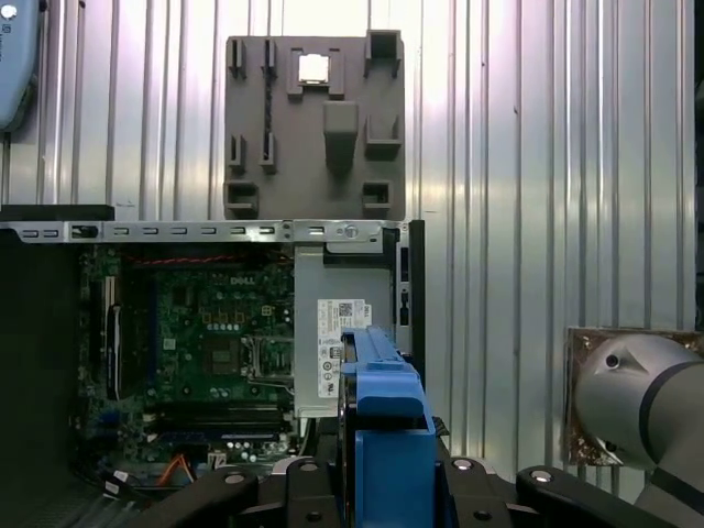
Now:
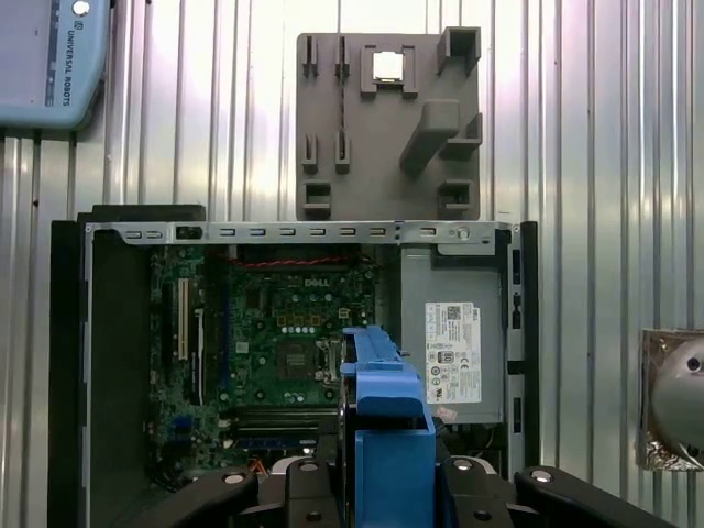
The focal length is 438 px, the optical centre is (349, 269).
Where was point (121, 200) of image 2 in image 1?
[54, 199]
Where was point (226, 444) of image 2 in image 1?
[149, 438]
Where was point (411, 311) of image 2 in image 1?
[304, 308]
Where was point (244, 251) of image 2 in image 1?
[144, 249]
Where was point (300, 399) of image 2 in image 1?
[225, 395]
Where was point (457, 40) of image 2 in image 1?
[378, 42]
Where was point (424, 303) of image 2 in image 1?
[316, 299]
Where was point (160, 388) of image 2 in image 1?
[88, 384]
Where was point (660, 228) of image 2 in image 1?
[586, 227]
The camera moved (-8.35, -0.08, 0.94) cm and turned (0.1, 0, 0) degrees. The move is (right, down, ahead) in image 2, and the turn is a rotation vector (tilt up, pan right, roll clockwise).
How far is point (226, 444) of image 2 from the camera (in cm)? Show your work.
Same point in image 1: (149, 438)
Lens distortion: small
Corrected for the turn = (149, 438) rotated by (-0.1, 0, 0) degrees = (149, 439)
Shift in x = 149 − 226 = -77 px
Pixels from centre = 149 − 349 = -200 px
Depth = (focal length × move right − pixels from centre × move ahead) / shift = (438 × (-8.35) − (-200) × 0.94) / (-77) = (-3657.3 − (-188)) / (-77) = -3469.3 / (-77) = 45.1 cm
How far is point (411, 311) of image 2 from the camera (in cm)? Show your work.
Same point in image 1: (304, 308)
Lens distortion: small
Corrected for the turn = (304, 308) rotated by (-0.1, 0, 0) degrees = (304, 309)
Shift in x = 304 − 411 = -107 px
Pixels from centre = 304 − 349 = -45 px
Depth = (focal length × move right − pixels from centre × move ahead) / shift = (438 × (-8.35) − (-45) × 0.94) / (-107) = (-3657.3 − (-42.3)) / (-107) = -3615 / (-107) = 33.8 cm
